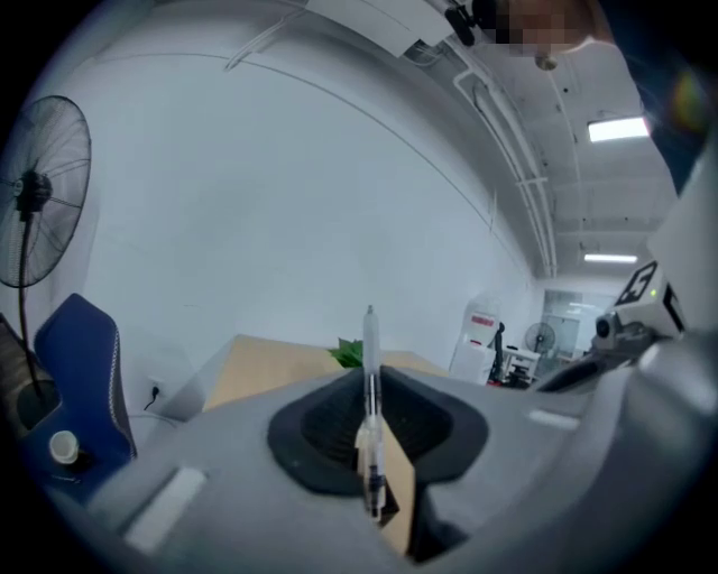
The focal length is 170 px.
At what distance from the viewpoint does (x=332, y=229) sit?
795 millimetres

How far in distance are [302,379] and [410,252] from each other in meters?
0.905

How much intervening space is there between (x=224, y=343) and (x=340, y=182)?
36.81 inches

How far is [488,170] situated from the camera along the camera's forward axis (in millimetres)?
1730

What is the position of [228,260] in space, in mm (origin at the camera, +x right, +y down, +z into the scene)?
(-567, -103, 573)

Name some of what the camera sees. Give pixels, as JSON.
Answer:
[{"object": "slim white marker", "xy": [371, 392]}]

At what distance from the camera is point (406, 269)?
3.442 ft

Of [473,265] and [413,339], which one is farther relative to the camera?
[473,265]

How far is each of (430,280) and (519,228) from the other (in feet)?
9.790

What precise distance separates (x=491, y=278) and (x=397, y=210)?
1.563 m

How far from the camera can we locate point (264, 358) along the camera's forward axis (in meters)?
0.502

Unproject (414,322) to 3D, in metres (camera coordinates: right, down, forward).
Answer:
(0.318, 0.249, 1.120)

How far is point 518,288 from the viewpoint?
8.349 ft

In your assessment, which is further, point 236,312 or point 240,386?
point 236,312

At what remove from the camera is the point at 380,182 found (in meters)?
0.914

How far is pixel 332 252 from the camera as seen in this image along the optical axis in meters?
0.804

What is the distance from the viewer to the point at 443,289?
1264mm

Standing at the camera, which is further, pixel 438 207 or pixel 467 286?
pixel 467 286
